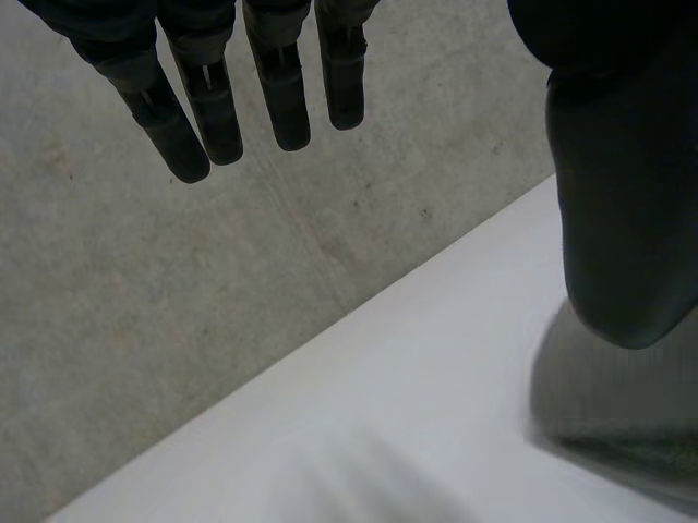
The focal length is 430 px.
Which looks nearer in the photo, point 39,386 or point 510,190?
point 39,386

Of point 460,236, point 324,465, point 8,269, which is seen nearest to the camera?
point 324,465

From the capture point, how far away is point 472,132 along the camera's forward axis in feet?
2.63

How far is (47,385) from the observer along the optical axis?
1.824 feet

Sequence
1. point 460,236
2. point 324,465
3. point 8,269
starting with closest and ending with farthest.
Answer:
point 324,465 < point 8,269 < point 460,236

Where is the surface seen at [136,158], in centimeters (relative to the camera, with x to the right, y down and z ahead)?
(-29.8, -14.9, 59.5)

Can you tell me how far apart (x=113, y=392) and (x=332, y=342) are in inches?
12.10

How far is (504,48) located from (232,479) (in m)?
0.86

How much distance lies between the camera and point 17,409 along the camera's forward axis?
21.44 inches

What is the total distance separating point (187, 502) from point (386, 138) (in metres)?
0.60

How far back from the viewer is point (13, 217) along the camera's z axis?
54.3 cm

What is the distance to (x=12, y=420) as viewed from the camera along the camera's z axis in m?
0.54

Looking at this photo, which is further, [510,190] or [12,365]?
[510,190]

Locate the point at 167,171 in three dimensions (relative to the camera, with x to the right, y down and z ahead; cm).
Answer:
(-26.1, -13.4, 61.0)

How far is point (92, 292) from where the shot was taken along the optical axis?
575 mm

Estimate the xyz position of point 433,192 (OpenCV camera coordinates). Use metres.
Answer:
(0.150, -0.131, 0.771)

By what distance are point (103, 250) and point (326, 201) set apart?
0.33 meters

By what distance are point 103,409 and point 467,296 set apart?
1.665 ft

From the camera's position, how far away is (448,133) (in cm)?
78.3

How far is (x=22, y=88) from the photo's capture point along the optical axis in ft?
1.79

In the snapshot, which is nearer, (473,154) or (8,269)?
(8,269)

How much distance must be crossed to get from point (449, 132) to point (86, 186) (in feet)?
1.95

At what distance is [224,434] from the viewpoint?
1.654ft
